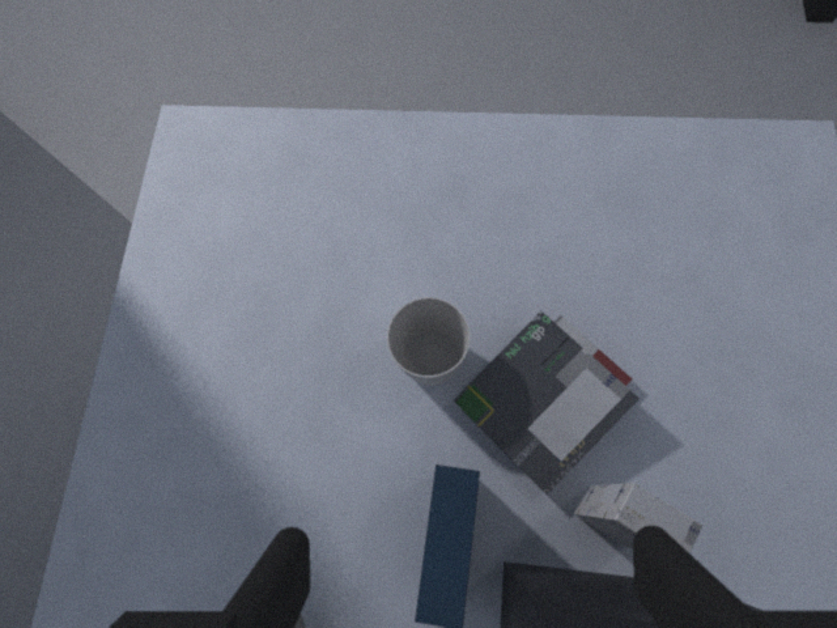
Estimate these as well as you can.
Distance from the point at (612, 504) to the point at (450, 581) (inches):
4
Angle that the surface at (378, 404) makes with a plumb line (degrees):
90
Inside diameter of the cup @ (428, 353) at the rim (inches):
2
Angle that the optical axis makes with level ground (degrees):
72
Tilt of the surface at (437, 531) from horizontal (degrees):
0
